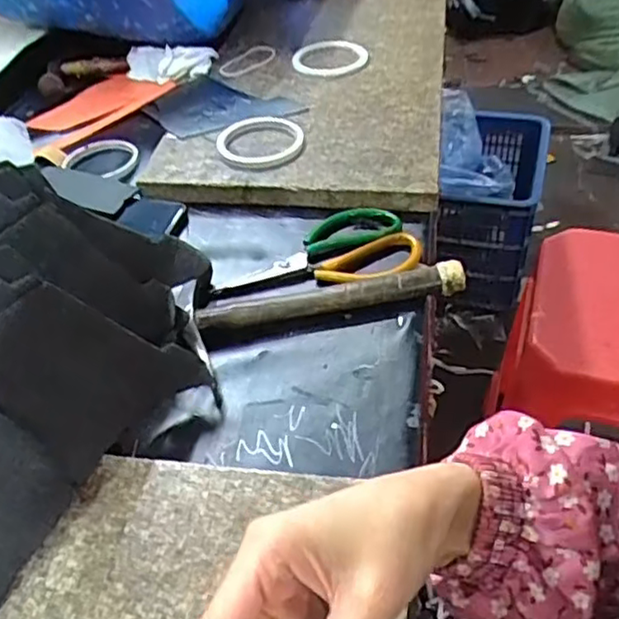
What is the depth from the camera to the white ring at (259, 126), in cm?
70.1
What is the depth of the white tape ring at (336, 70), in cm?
83.3
